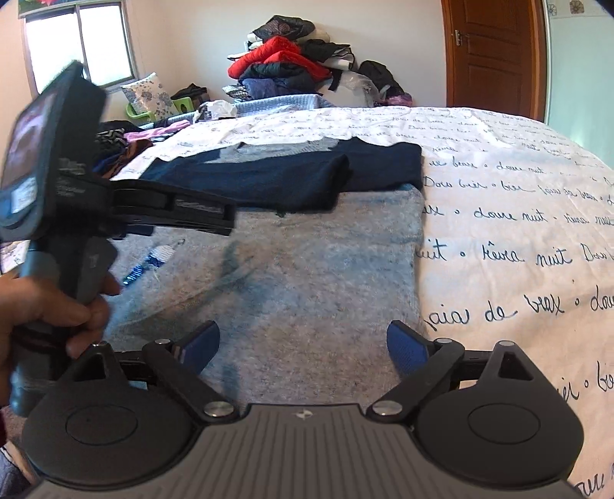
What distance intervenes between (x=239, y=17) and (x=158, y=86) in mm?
995

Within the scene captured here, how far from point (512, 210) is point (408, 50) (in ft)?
7.83

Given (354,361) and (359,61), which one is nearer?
(354,361)

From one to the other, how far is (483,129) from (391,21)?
210.4 centimetres

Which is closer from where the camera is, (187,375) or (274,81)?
(187,375)

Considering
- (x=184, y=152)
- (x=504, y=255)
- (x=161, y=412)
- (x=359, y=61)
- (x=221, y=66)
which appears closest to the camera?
(x=161, y=412)

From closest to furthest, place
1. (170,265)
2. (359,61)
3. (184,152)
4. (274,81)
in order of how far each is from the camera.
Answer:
1. (170,265)
2. (184,152)
3. (274,81)
4. (359,61)

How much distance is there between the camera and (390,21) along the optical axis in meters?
1.70

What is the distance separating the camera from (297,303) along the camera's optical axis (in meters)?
0.19

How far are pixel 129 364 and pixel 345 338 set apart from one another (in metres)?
0.12

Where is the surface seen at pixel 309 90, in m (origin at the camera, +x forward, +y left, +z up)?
(1.719, -0.033, 1.124)

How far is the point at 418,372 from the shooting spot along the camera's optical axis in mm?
71

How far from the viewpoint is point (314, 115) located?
671 mm

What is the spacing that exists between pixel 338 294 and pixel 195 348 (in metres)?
0.11

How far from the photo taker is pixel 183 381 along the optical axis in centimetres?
6.5

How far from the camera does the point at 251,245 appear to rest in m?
0.25

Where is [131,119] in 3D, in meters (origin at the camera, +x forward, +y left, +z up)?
(1.927, 1.484, 1.177)

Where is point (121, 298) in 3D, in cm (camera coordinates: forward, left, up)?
(22.2, 16.7, -3.8)

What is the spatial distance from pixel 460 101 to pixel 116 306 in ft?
8.70

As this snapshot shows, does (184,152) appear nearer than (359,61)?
Yes

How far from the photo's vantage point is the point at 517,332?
5.57 inches

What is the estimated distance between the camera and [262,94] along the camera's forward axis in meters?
1.64

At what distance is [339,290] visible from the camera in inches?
7.69
